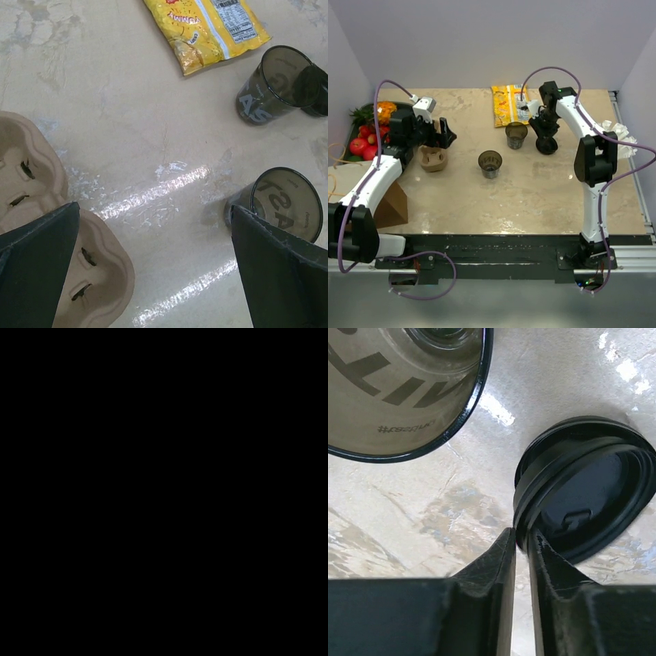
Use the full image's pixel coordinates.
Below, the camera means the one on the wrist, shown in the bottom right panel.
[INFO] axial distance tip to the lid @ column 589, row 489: 3.8 centimeters
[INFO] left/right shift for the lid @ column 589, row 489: 4.4 centimeters to the right
